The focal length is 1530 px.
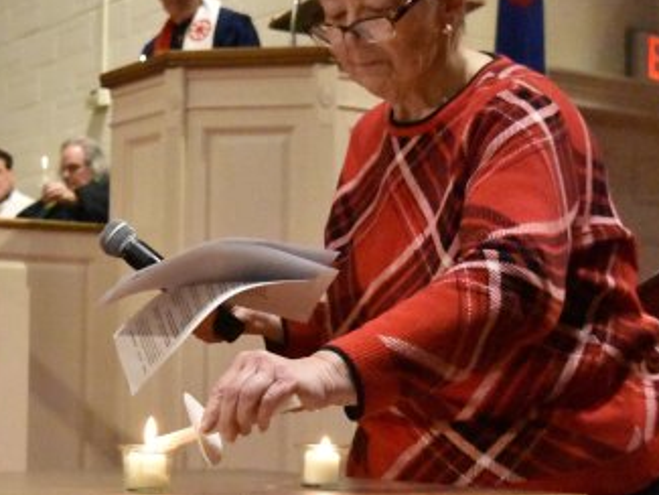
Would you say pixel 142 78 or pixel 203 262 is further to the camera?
pixel 142 78

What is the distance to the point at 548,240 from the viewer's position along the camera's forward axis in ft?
5.00

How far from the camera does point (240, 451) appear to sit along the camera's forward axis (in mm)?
4386

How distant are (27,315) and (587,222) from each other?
3.19 meters

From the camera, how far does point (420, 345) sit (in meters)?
1.44

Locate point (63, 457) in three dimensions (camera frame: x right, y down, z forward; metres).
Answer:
(-0.91, 0.72, 5.21)

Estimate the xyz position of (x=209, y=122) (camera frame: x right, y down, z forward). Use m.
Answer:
(-0.35, -0.37, 4.49)

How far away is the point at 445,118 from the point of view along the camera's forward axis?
1.69 metres

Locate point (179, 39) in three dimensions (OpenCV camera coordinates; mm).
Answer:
(-572, -794, 5834)

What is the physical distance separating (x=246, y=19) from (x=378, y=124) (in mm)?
4043

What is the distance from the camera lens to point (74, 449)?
522cm

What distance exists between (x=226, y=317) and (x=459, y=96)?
353mm

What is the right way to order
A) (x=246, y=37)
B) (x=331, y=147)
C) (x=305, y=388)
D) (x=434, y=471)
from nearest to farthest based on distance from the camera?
1. (x=305, y=388)
2. (x=434, y=471)
3. (x=331, y=147)
4. (x=246, y=37)

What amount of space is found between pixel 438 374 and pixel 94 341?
13.2ft

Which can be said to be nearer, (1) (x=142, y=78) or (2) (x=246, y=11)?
(1) (x=142, y=78)

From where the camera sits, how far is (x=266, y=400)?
133 cm

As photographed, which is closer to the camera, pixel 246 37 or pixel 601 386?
pixel 601 386

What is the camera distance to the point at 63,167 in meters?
6.24

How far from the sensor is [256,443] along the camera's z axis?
14.4ft

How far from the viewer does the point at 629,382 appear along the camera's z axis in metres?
1.62

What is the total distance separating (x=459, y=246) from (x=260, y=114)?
294cm

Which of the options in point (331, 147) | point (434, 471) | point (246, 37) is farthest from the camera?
point (246, 37)

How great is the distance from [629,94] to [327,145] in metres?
1.74
